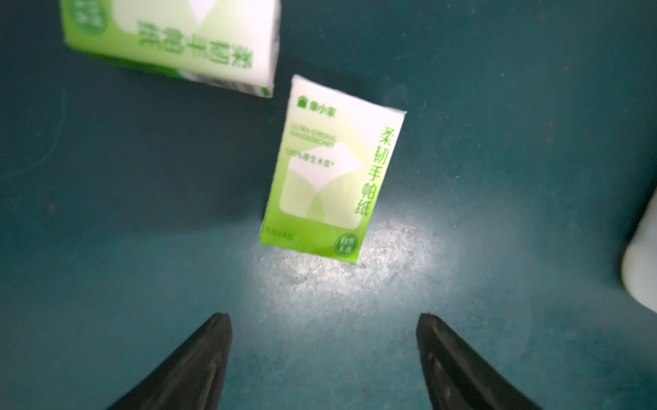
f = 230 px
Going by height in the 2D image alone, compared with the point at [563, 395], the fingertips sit higher.
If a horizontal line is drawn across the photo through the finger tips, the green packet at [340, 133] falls above it.
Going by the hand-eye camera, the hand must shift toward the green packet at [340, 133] up.
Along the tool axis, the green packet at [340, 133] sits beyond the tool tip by 38 millimetres.
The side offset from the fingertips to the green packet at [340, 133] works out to 6 millimetres right.
